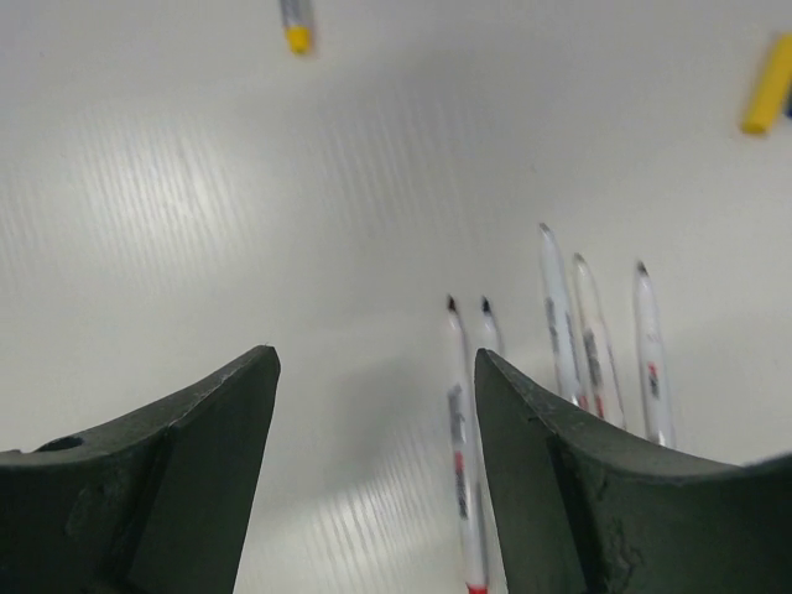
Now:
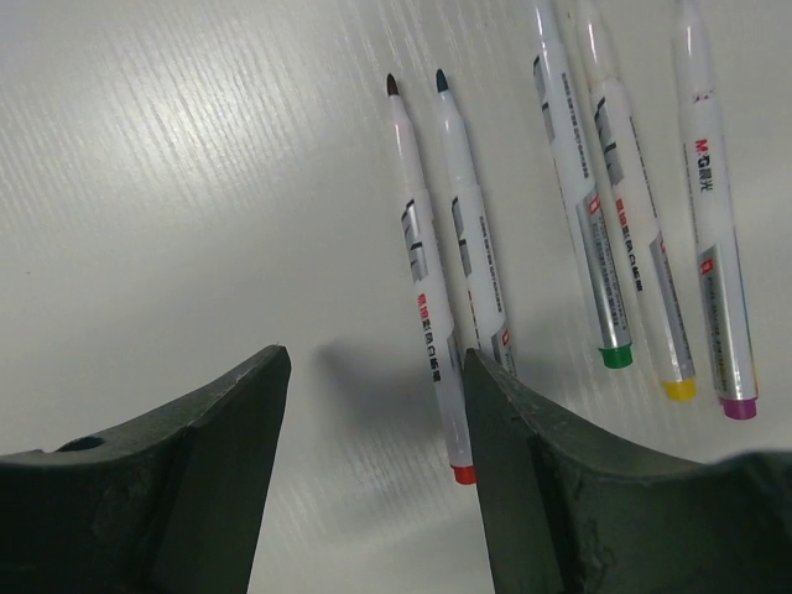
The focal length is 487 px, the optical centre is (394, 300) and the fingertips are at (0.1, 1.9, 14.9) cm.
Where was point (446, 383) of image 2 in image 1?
[470, 518]
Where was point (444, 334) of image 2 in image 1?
[473, 482]
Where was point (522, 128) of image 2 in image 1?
[536, 341]
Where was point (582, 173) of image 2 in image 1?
[575, 378]
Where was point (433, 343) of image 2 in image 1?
[463, 487]
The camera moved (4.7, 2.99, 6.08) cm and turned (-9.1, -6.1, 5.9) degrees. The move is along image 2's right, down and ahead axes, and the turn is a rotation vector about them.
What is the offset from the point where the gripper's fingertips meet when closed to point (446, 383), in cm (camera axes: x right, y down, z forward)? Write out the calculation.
Same point in image 1: (470, 518)
Lens distortion: small
Without the rotation = (470, 518) rotated by (9.1, 6.1, -5.9) degrees = (536, 424)
Disparity in x = 536 - 446 = 90 px
Pixels from centre = 536 - 394 = 142 px
Depth = (focal length · move right - pixels from centre · move ahead) / disparity = (487 · 4.7 - 142 · 6.08) / 90 = (2288.9 - 863.36) / 90 = 1425.54 / 90 = 15.8 cm
Right of the camera = (x - centre x) · depth / focal length = (446 - 394) · 15.8 / 487 = 1.7 cm
Down from the camera = (y - centre y) · depth / focal length = (383 - 300) · 15.8 / 487 = 2.7 cm
Offset = (right, down, depth) - fingertips = (1.7, 2.7, 15.8) - (0.1, 1.9, 14.9) = (1.6, 0.8, 0.9) cm
Between the fingers? maybe
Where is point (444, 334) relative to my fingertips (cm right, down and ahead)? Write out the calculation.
Same point in image 1: (473, 482)
Lens distortion: small
Without the rotation = (473, 482) rotated by (9.1, 6.1, -5.9) degrees = (537, 390)
Disparity in x = 537 - 444 = 93 px
Pixels from centre = 537 - 394 = 143 px
Depth = (focal length · move right - pixels from centre · move ahead) / disparity = (487 · 4.7 - 143 · 6.08) / 93 = (2288.9 - 869.44) / 93 = 1419.46 / 93 = 15.3 cm
Right of the camera = (x - centre x) · depth / focal length = (444 - 394) · 15.3 / 487 = 1.6 cm
Down from the camera = (y - centre y) · depth / focal length = (334 - 300) · 15.3 / 487 = 1.1 cm
Offset = (right, down, depth) - fingertips = (1.6, 1.1, 15.3) - (0.1, 1.9, 14.9) = (1.5, -0.8, 0.4) cm
Between the fingers? maybe
